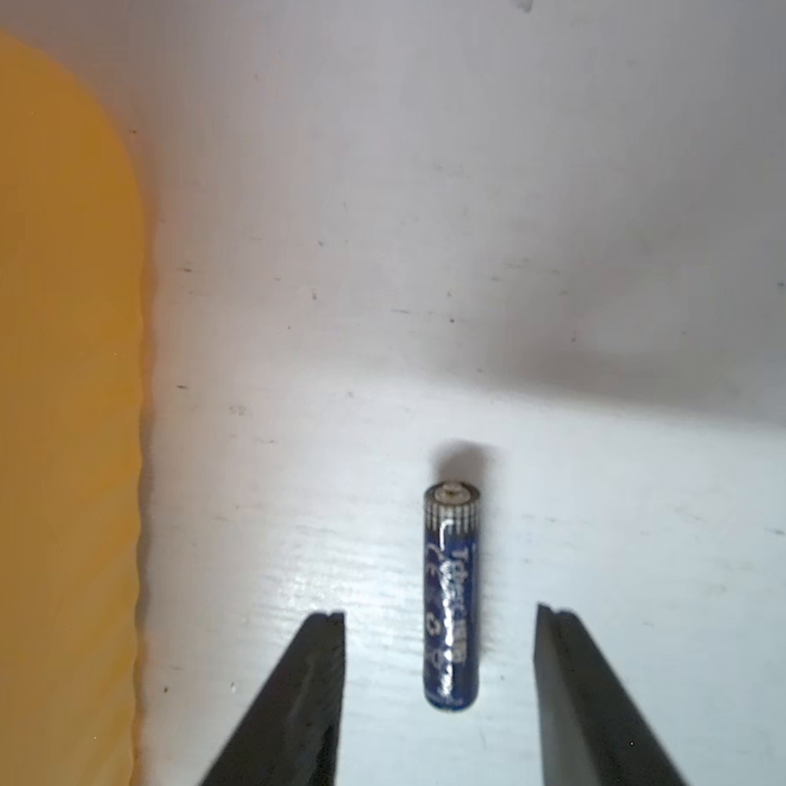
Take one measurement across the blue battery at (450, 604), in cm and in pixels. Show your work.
Physical size ≈ 5.0 cm
Edge pixels: (450, 710), (452, 481)
Apparent size = √((452 − 450)² + (710 − 481)²) = 229 px
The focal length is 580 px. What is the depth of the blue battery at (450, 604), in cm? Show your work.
Depth = focal length × physical size ÷ apparent size = 580 × 5.0 ÷ 229 = 12.7 cm
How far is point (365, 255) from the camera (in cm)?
13.3
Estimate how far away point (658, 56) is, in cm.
12.3
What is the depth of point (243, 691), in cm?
15.1
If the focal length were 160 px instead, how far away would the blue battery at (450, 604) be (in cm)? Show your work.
Depth = focal length × physical size ÷ apparent size = 160 × 5.0 ÷ 229 = 3.5 cm
